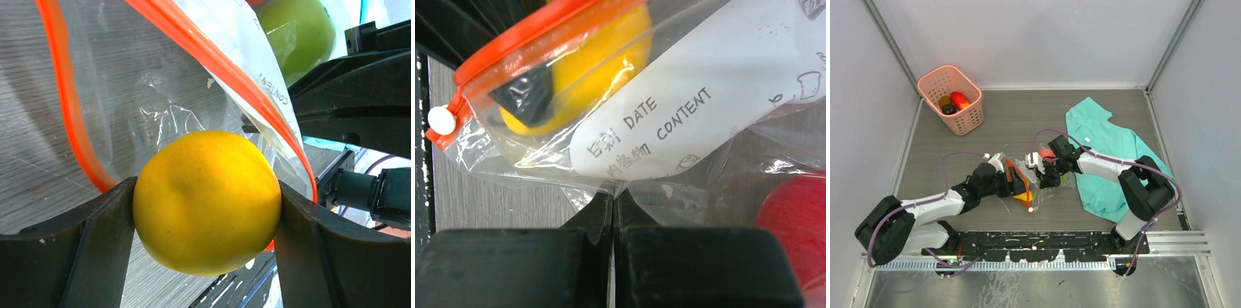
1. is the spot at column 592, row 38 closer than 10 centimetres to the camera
yes
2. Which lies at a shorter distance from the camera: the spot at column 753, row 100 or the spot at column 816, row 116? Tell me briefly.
Looks like the spot at column 753, row 100.
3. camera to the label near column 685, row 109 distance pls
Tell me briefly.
The camera is 9.0 centimetres from the label near column 685, row 109.
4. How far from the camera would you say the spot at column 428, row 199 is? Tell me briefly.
Looks like 21.0 centimetres.
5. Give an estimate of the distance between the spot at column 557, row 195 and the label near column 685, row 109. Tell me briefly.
Around 13.1 centimetres.
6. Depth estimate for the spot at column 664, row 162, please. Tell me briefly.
Depth: 9.7 centimetres.
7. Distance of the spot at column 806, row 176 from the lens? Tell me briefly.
I'd estimate 15.9 centimetres.
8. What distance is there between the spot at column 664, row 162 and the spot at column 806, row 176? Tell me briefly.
The distance is about 12.1 centimetres.
